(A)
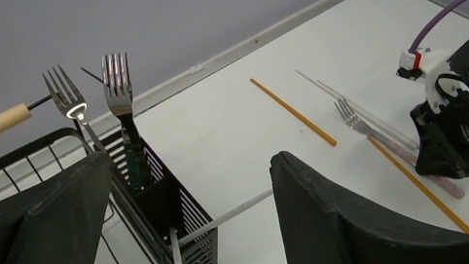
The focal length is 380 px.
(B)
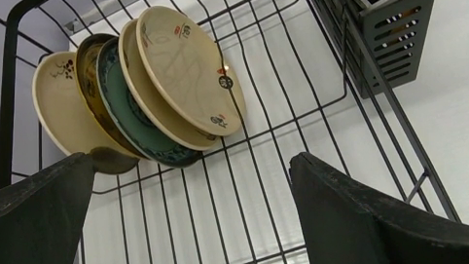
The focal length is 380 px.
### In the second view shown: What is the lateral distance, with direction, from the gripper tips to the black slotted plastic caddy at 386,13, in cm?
12.0 centimeters right

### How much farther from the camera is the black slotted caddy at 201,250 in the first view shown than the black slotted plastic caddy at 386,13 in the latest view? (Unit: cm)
10.9 centimeters

